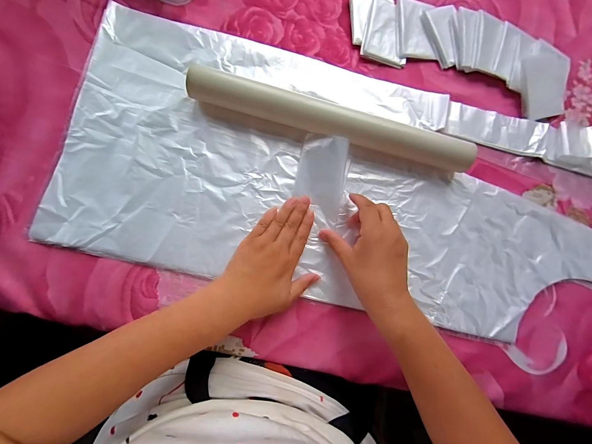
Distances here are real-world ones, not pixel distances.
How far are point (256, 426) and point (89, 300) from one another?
23.4 centimetres

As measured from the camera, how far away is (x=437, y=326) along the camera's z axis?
13.23 inches

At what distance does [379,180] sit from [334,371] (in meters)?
0.247

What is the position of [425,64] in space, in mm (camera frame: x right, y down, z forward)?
(184, -224, 378)

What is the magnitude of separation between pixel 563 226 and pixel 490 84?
0.720 ft

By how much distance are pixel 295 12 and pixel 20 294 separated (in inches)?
19.10

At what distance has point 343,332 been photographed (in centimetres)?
32.7

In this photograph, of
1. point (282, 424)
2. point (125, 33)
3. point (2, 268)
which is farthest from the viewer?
point (125, 33)

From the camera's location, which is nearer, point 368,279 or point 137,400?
point 368,279

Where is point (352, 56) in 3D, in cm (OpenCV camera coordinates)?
(7.7, -22.8, 36.9)

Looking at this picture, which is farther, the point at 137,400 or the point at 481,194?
the point at 481,194

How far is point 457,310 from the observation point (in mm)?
339

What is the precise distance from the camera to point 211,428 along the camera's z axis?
0.223 metres

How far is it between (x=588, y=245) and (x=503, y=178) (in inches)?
5.60

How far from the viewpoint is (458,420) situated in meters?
0.244

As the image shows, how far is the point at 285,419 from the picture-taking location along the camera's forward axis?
25.9cm

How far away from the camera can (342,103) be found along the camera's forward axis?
0.354m

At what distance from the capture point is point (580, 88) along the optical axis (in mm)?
392

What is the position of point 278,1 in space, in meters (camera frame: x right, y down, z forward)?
(-0.025, -0.305, 0.368)

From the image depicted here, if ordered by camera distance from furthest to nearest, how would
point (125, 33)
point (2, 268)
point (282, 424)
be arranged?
1. point (125, 33)
2. point (2, 268)
3. point (282, 424)

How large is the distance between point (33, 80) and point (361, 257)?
44.5cm

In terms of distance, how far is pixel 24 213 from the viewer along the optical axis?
308 millimetres

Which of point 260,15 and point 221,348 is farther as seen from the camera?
point 260,15
